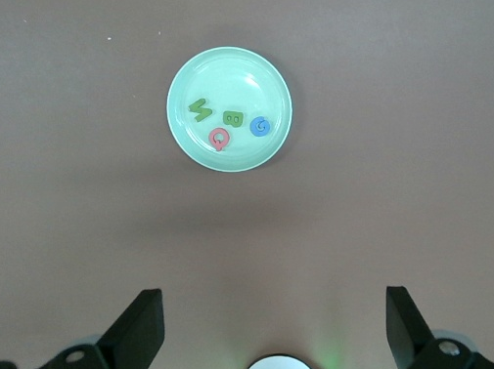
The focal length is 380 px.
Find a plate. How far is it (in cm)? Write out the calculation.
Position in the image: (229, 99)
Edges: (167, 109), (291, 109)
Apparent size = 291 − 167 = 124 px
Actual size ≈ 19.8 cm
Distance = focal length × actual size / apparent size = 380 × 19.8 / 124 = 60.7 cm
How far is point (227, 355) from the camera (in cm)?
70.8
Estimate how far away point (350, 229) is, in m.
0.663
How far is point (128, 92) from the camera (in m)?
0.618
